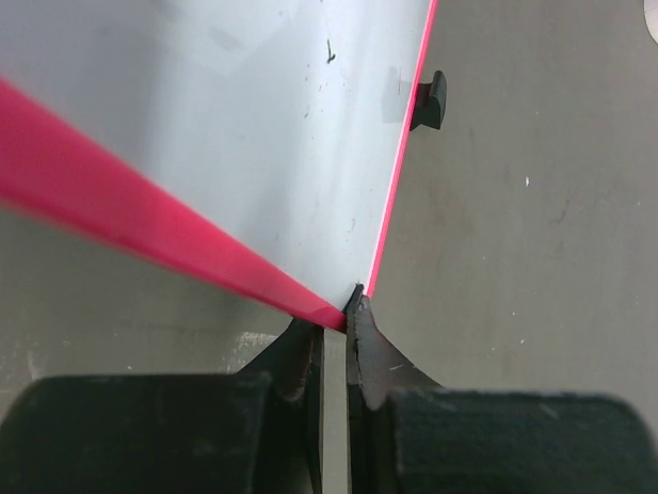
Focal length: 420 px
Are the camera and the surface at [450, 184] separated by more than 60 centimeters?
no
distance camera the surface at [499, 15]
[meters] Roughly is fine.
approx. 0.27 meters
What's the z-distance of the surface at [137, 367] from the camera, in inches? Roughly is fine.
approx. 6 inches
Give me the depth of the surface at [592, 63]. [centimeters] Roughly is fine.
approx. 33 centimeters
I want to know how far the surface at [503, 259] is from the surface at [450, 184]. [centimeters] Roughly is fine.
approx. 7 centimeters
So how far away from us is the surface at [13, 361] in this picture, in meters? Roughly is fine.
approx. 0.13 meters
